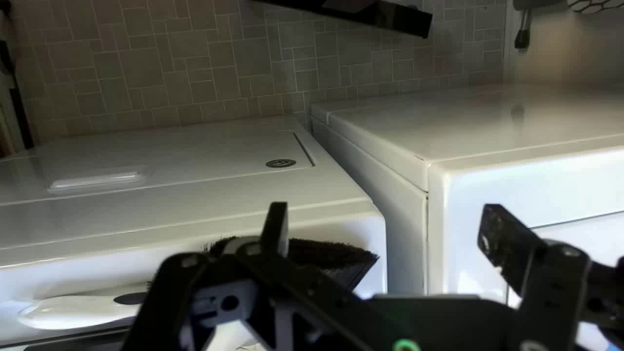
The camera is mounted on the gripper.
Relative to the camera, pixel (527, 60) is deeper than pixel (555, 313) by 115.3 cm.
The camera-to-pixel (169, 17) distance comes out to 112.8 cm.
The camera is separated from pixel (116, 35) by 111.9 cm.
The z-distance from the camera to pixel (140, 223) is 39.2 cm.
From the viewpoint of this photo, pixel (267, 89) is 122.7 cm away.
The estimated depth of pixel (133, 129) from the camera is 119.2 cm.
